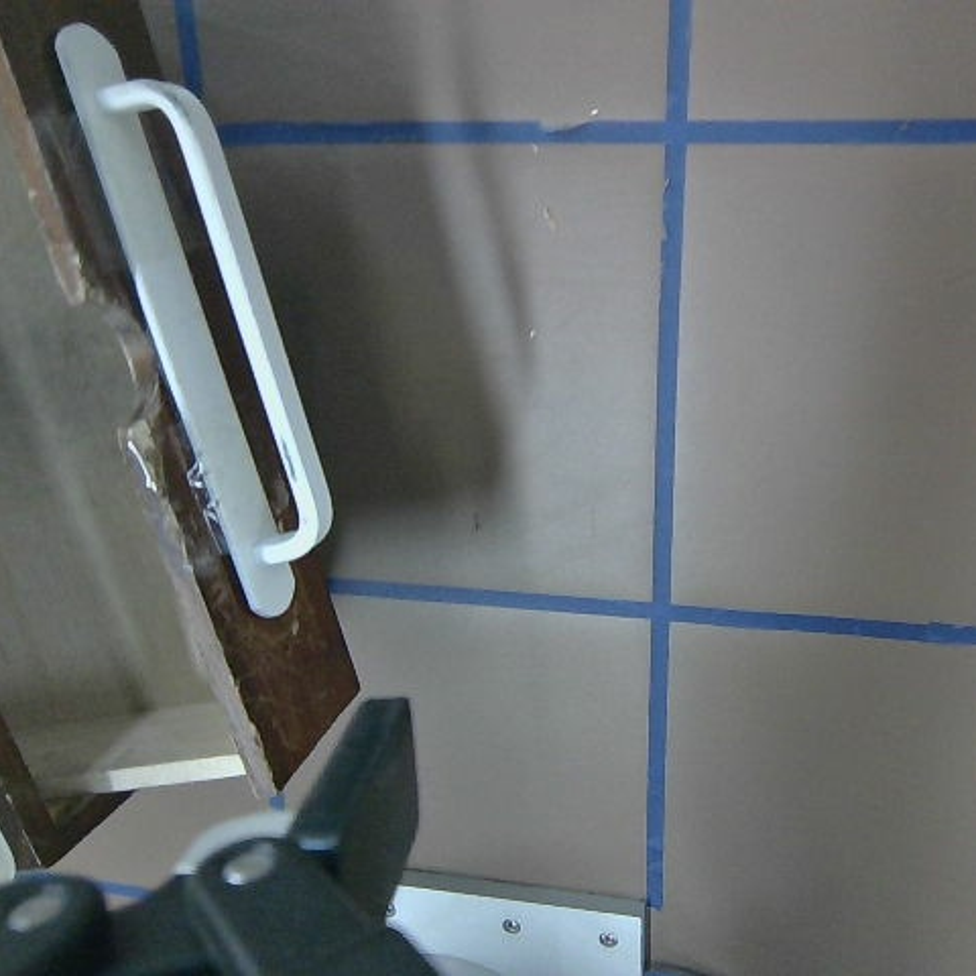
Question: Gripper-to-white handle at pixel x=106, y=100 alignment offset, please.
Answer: left: 18.5 cm / up: 13.0 cm

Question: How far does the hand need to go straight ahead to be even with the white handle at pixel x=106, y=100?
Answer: 17.5 cm

